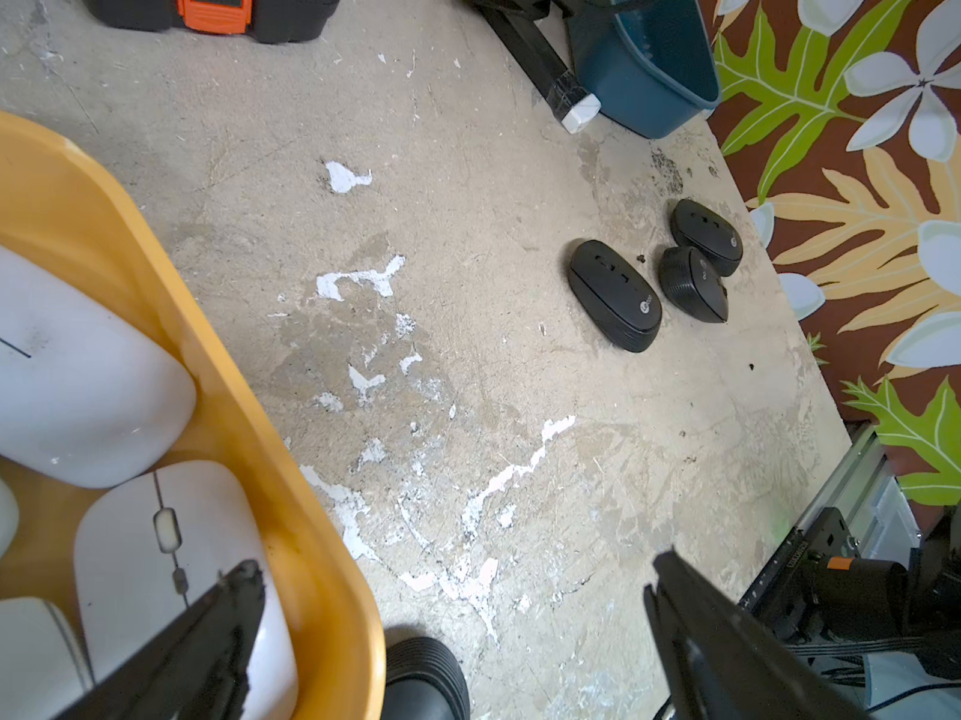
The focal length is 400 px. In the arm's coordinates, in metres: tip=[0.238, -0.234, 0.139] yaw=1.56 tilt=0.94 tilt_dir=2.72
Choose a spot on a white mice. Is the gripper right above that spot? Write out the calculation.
White mice: at (38, 361)
Where the gripper would land: (342, 546)
Error right in the image ≈ -0.122 m
Error up in the image ≈ 0.062 m
Image right, in the arm's axes = (cos(yaw), sin(yaw)) = (cos(1.56), sin(1.56)) = (0.011, 1.000)
Image up, in the arm's axes = (-sin(yaw), cos(yaw)) = (-1.000, 0.011)
Move = error right · image right + error up · image up = -0.122 · (0.011, 1.000) + 0.062 · (-1.000, 0.011) = (-0.063, -0.121) m
Target = tip + move = (0.238, -0.234) + (-0.063, -0.121) = (0.175, -0.355) m
Distance to move = √((-0.063)² + (-0.121)²) = 0.136 m
Lined up (within 0.02 m)? 0.136 ≥ 0.02, so no
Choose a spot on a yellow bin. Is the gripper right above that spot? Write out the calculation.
Yellow bin: at (232, 375)
Where the gripper would land: (342, 546)
Error right in the image ≈ -0.059 m
Error up in the image ≈ 0.056 m
Image right, in the arm's axes = (cos(yaw), sin(yaw)) = (cos(1.56), sin(1.56)) = (0.011, 1.000)
Image up, in the arm's axes = (-sin(yaw), cos(yaw)) = (-1.000, 0.011)
Move = error right · image right + error up · image up = -0.059 · (0.011, 1.000) + 0.056 · (-1.000, 0.011) = (-0.057, -0.058) m
Target = tip + move = (0.238, -0.234) + (-0.057, -0.058) = (0.181, -0.292) m
Distance to move = √((-0.057)² + (-0.058)²) = 0.081 m
Lined up (within 0.02 m)? 0.081 ≥ 0.02, so no
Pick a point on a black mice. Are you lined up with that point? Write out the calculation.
Black mice: at (614, 297)
Where the gripper would land: (342, 546)
Error right in the image ≈ 0.186 m
Error up in the image ≈ 0.164 m
Image right, in the arm's axes = (cos(yaw), sin(yaw)) = (cos(1.56), sin(1.56)) = (0.011, 1.000)
Image up, in the arm's axes = (-sin(yaw), cos(yaw)) = (-1.000, 0.011)
Move = error right · image right + error up · image up = 0.186 · (0.011, 1.000) + 0.164 · (-1.000, 0.011) = (-0.162, 0.188) m
Target = tip + move = (0.238, -0.234) + (-0.162, 0.188) = (0.076, -0.046) m
Distance to move = √((-0.162)² + 0.188²) = 0.248 m
Lined up (within 0.02 m)? 0.248 ≥ 0.02, so no
